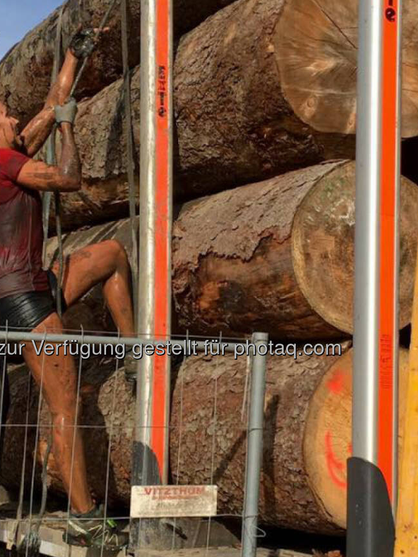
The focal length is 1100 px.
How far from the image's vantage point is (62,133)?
4777mm

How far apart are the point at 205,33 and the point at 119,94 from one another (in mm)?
910

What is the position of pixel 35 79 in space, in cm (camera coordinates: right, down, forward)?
(-113, -129, 712)

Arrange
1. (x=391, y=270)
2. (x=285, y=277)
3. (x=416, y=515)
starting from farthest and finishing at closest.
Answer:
(x=285, y=277), (x=391, y=270), (x=416, y=515)

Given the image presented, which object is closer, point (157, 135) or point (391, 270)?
point (391, 270)

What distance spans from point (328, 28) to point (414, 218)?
83cm

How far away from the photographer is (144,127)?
16.0ft

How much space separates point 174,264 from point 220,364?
51 cm

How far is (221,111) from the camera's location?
4.79 m

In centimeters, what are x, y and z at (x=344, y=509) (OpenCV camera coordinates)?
(49, 85, 402)

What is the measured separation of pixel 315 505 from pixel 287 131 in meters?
1.49

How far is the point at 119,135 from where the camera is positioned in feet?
18.7

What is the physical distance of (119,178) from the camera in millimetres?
5792

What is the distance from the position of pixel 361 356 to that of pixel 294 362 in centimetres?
85

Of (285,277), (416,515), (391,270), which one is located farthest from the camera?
(285,277)

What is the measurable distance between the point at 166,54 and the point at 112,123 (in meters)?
0.95

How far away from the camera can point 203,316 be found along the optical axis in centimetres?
484

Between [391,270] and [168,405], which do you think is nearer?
[391,270]

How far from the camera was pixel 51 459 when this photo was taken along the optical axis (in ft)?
18.3

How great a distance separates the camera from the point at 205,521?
4695 mm

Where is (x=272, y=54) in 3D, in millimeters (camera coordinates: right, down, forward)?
(249, -880, 4361)

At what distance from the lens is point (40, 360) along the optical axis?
4773mm

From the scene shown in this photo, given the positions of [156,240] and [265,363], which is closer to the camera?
[265,363]
